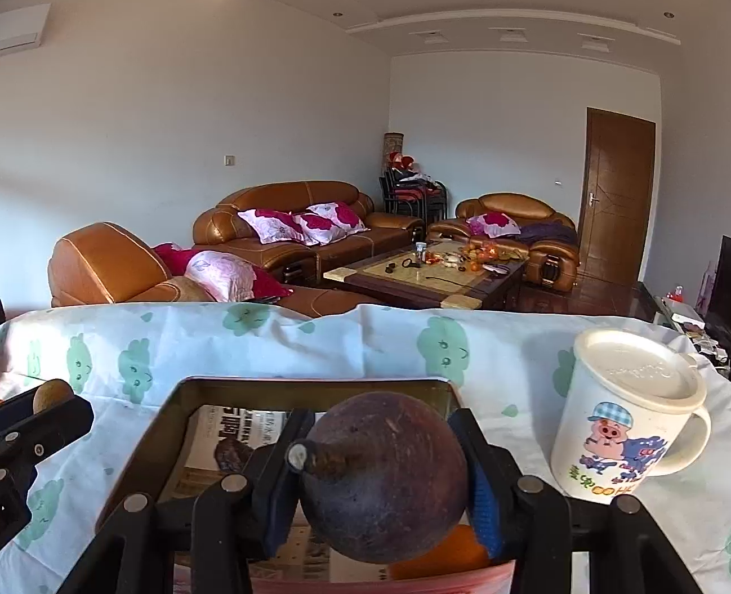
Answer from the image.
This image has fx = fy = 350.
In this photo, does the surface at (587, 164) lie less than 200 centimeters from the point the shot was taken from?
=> Nope.
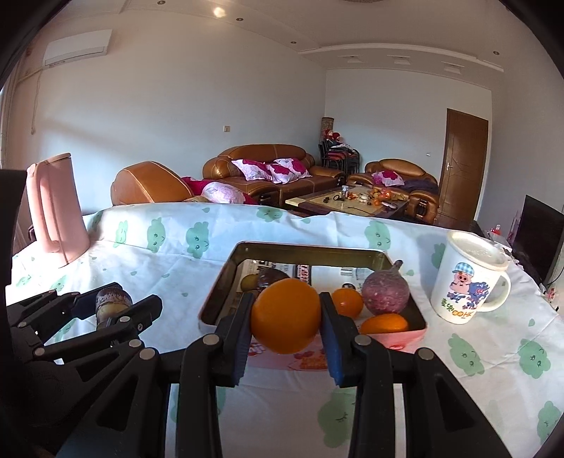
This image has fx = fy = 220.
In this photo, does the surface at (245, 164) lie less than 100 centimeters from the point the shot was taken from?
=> Nope.
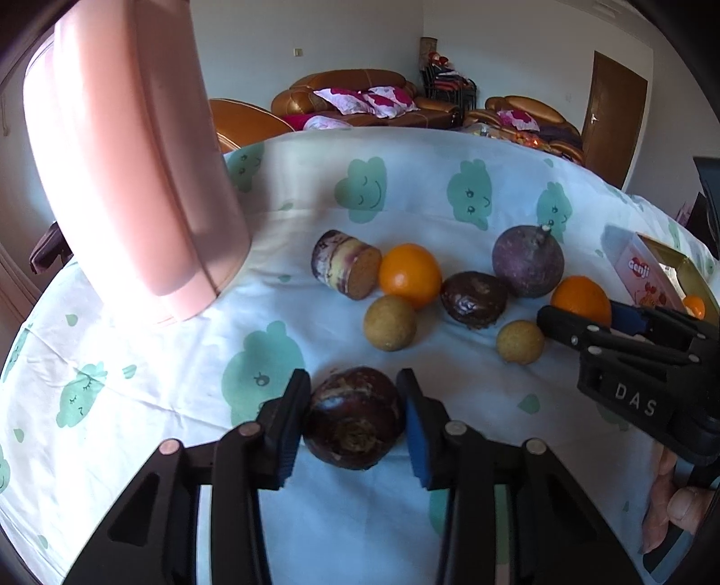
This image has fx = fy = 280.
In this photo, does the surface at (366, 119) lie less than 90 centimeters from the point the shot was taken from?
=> Nope.
